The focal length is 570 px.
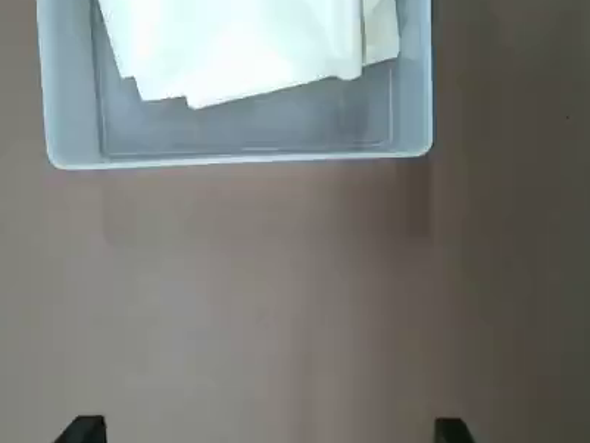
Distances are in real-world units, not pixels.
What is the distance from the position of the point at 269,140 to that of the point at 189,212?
0.110 meters

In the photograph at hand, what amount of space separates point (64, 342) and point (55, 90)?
259mm

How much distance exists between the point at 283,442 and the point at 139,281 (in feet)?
0.748

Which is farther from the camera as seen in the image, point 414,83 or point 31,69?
point 31,69

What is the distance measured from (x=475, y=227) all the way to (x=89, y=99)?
40.8cm

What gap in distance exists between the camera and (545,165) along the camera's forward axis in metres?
0.582

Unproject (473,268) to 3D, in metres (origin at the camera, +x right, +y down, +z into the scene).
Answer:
(0.185, 0.049, 0.589)

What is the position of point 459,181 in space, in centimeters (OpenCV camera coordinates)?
(16.9, -4.0, 58.3)

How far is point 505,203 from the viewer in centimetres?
58.5

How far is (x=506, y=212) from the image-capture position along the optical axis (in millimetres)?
585

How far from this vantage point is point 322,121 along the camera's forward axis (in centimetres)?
58.2

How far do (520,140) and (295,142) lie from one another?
230 mm

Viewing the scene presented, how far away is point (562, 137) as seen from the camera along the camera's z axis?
1.904 feet

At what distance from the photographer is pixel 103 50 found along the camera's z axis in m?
0.576

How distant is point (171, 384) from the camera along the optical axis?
0.594 meters

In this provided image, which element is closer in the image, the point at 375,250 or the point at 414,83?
the point at 414,83

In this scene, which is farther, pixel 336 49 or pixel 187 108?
pixel 187 108

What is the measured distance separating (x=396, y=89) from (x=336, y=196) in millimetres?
123

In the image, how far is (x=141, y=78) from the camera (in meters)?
0.545

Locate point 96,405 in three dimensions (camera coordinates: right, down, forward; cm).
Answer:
(-20.9, 19.4, 59.5)

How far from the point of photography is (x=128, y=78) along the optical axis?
1.896 feet
